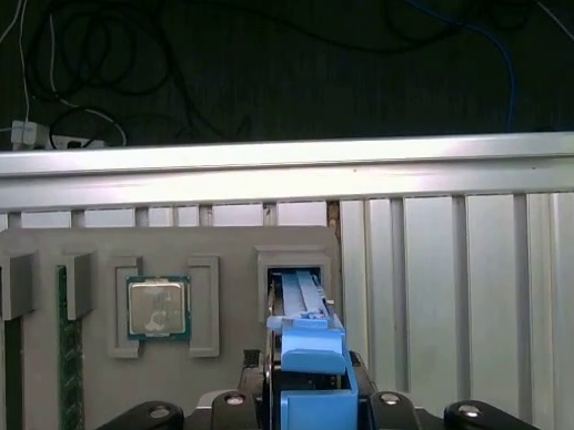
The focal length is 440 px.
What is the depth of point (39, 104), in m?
1.113
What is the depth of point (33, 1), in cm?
111.4
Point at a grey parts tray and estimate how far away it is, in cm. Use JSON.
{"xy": [228, 260], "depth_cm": 26.4}
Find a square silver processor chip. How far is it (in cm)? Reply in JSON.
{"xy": [155, 299], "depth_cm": 25.3}
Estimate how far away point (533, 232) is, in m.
0.279
